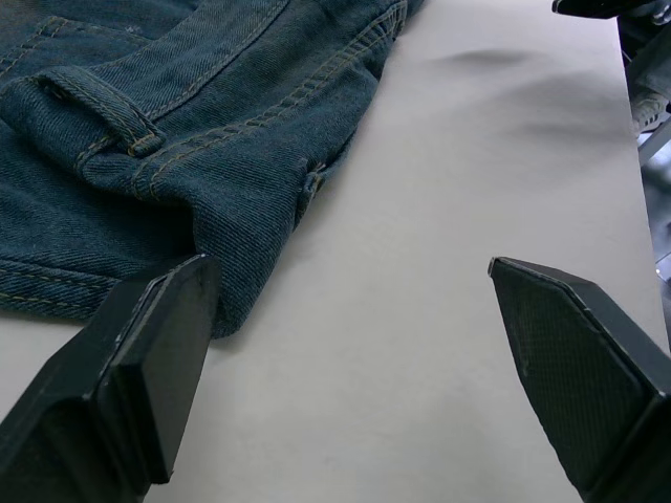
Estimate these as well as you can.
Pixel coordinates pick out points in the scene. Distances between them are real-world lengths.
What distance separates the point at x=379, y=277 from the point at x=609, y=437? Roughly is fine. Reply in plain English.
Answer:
That's roughly 4 inches.
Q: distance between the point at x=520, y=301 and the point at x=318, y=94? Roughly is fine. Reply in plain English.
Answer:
Straight line: 6 inches.
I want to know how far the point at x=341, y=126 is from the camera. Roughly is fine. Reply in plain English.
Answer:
Approximately 7 inches.
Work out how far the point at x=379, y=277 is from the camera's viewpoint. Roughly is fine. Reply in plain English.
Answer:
Maybe 6 inches.
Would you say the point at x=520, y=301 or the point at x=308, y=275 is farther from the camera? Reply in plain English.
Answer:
The point at x=308, y=275, by depth.
